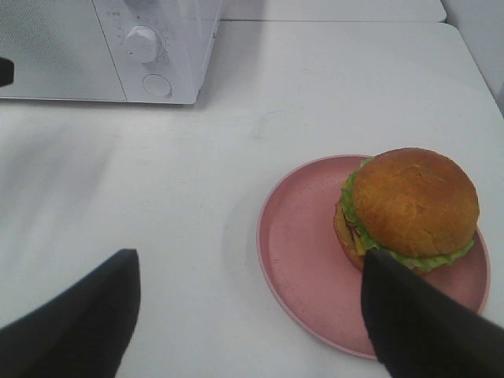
the pink plate at (298, 268) ahead of fingertips along the gripper's axis:
21.9 cm
fingertips to the burger at (413, 206):
23.2 cm
the pink plate at (298, 268) lateral side relative to the gripper:
right
